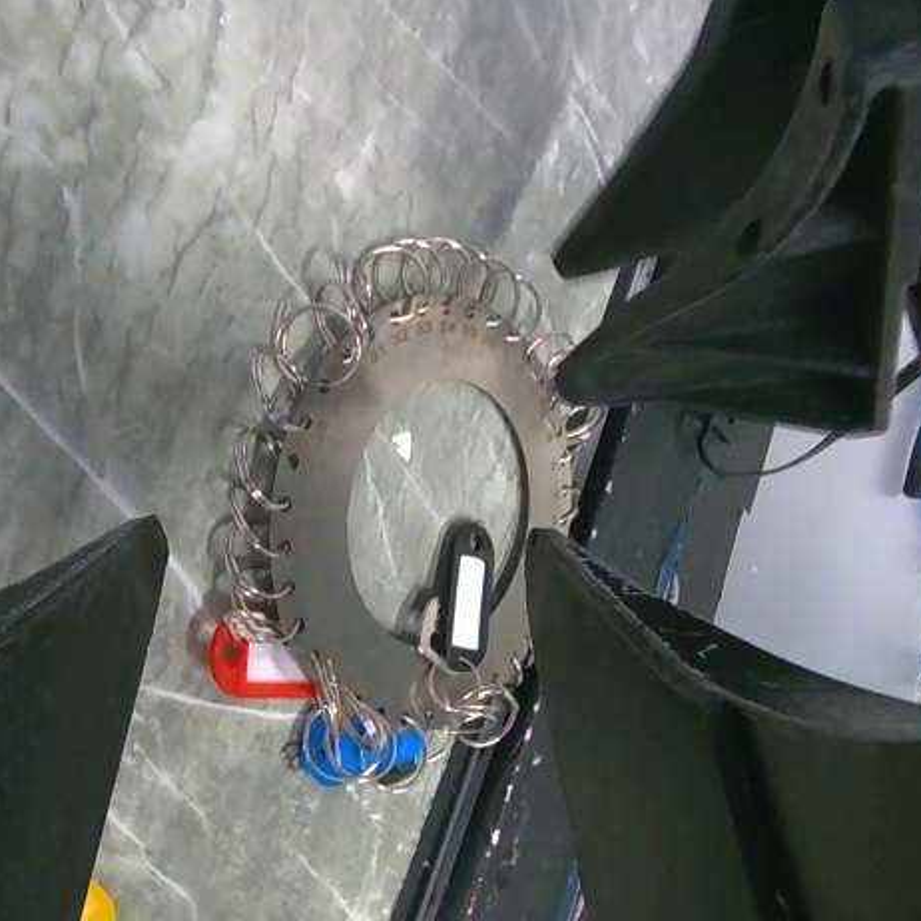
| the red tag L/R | left |
